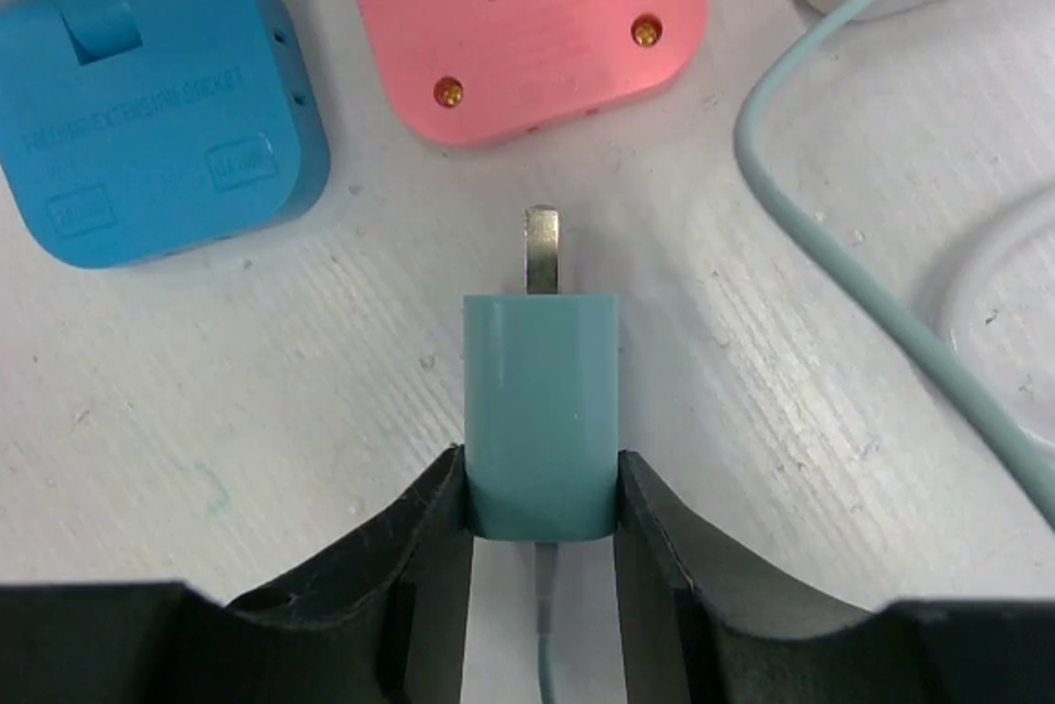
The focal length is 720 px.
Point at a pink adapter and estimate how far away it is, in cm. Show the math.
Location: (505, 32)
Endpoints: (370, 37), (701, 37)
Apparent span = 701 − 370 = 331 px
Actual span ≈ 6.3 cm
Distance = focal length × actual span / apparent span = 720 × 6.3 / 331 = 13.7 cm
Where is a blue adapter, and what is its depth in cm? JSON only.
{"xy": [143, 94], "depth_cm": 14.4}
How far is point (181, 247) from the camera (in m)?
0.150
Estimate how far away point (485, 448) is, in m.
0.121
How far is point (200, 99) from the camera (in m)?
0.143
